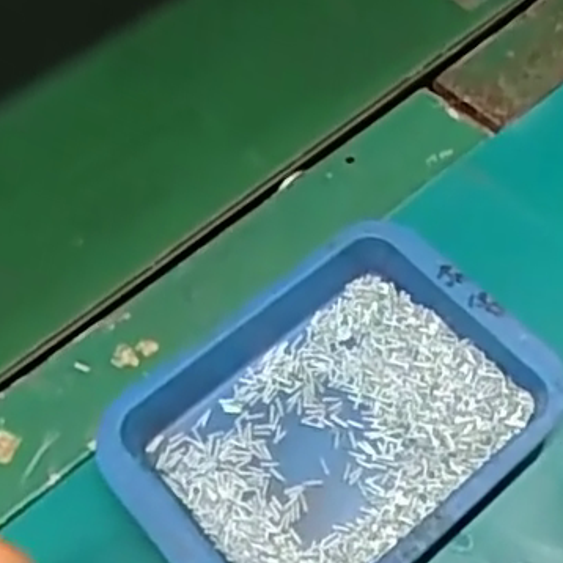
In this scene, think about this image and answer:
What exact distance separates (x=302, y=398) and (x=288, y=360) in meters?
0.02

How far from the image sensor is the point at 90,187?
0.46m

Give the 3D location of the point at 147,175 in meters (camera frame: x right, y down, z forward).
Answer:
(-0.067, -0.053, 0.469)

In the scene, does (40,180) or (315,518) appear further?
(40,180)

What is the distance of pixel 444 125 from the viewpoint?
17.93 inches

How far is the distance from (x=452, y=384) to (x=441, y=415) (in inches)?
0.55

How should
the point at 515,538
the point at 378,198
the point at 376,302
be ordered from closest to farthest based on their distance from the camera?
the point at 515,538 < the point at 376,302 < the point at 378,198

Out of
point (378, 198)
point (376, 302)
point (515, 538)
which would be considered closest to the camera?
point (515, 538)

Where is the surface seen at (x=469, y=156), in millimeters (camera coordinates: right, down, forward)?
(91, -60, 444)

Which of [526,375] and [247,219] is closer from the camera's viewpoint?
[526,375]

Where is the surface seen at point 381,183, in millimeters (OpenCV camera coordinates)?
(48, -47, 442)

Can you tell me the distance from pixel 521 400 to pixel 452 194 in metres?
0.11

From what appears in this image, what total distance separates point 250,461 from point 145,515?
0.153ft

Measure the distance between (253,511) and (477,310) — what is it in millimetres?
117

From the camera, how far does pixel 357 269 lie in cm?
40.3

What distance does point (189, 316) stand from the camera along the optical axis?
0.41m

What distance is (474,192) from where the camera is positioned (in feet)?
1.42

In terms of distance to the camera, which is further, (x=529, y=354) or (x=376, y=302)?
(x=376, y=302)

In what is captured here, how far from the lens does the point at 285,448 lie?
0.37 meters

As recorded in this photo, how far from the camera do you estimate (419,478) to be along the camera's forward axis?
0.35 metres

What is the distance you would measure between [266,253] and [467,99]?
13.2 cm

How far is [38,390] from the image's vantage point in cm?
39.7

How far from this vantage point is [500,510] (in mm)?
358
